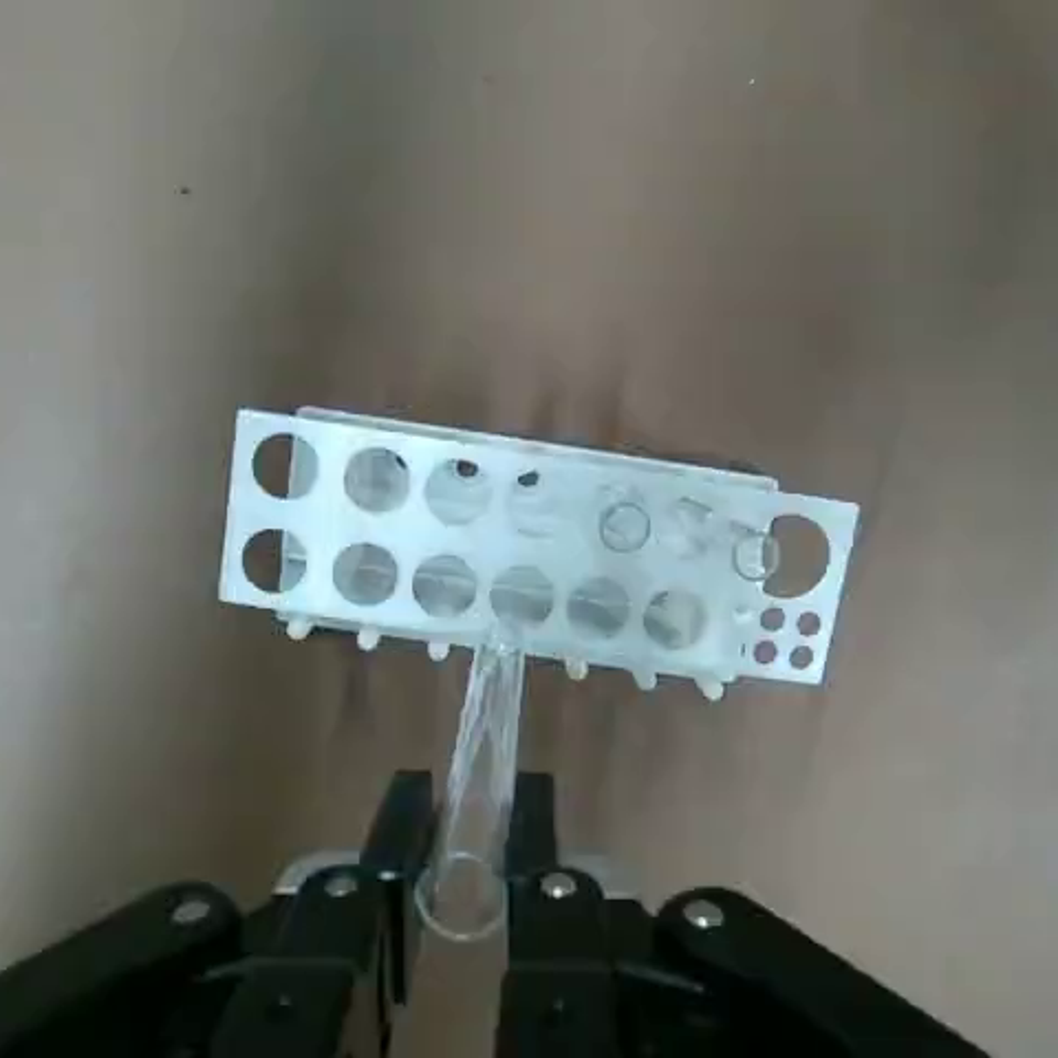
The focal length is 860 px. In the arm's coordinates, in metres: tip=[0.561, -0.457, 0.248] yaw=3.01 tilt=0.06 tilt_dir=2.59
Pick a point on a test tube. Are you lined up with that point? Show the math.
Test tube: at (461, 893)
Where the gripper would land: (476, 817)
Offset right in the image ~ -0.001 m
Offset up in the image ~ 0.002 m
Image right, in the arm's axes = (cos(yaw), sin(yaw)) = (cos(3.01), sin(3.01)) = (-0.991, 0.131)
Image up, in the arm's axes = (-sin(yaw), cos(yaw)) = (-0.131, -0.991)
Move = offset right * image right + offset up * image up = -0.001 * (-0.991, 0.131) + 0.002 * (-0.131, -0.991) = (0.001, -0.002) m
Goal = tip + move = (0.561, -0.457) + (0.001, -0.002) = (0.562, -0.459) m
Length of the move = sqrt(0.001**2 + (-0.002)**2) = 0.002 m
Lined up (within 0.02 m)? 0.002 < 0.02, so yes
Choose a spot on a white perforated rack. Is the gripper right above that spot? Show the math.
White perforated rack: at (408, 530)
Where the gripper would land: (476, 817)
Offset right in the image ~ -0.024 m
Offset up in the image ~ 0.032 m
Image right, in the arm's axes = (cos(yaw), sin(yaw)) = (cos(3.01), sin(3.01)) = (-0.991, 0.131)
Image up, in the arm's axes = (-sin(yaw), cos(yaw)) = (-0.131, -0.991)
Move = offset right * image right + offset up * image up = -0.024 * (-0.991, 0.131) + 0.032 * (-0.131, -0.991) = (0.020, -0.035) m
Goal = tip + move = (0.561, -0.457) + (0.020, -0.035) = (0.581, -0.492) m
Length of the move = sqrt(0.020**2 + (-0.035)**2) = 0.040 m
Lined up (within 0.02 m)? 0.040 >= 0.02, so no
